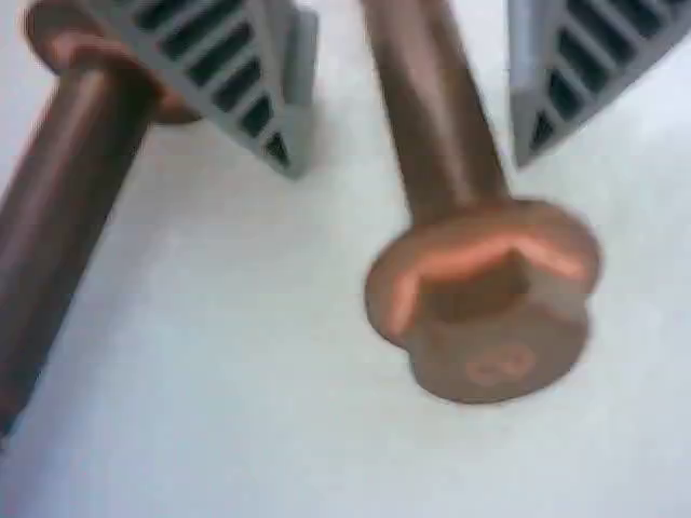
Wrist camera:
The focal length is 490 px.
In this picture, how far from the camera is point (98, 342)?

The depth is 13.6 cm.

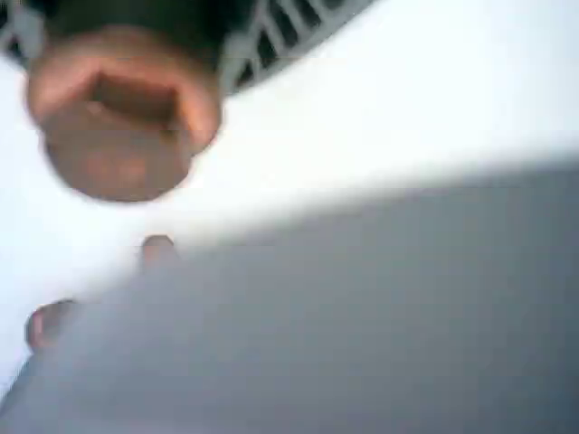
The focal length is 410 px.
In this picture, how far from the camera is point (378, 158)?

The depth is 30.9 cm.

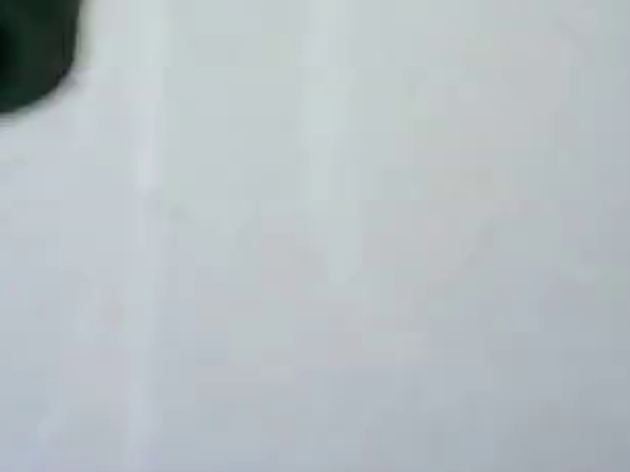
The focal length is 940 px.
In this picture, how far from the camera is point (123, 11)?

The depth is 20.0 cm.

